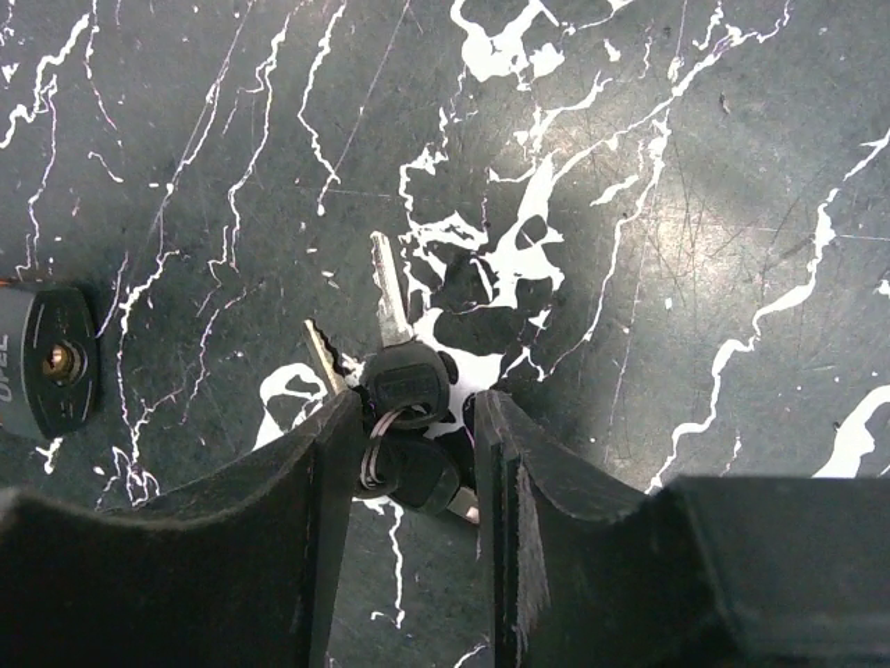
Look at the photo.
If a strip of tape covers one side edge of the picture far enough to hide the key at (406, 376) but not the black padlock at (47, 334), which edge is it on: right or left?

right

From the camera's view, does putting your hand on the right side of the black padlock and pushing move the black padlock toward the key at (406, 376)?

no

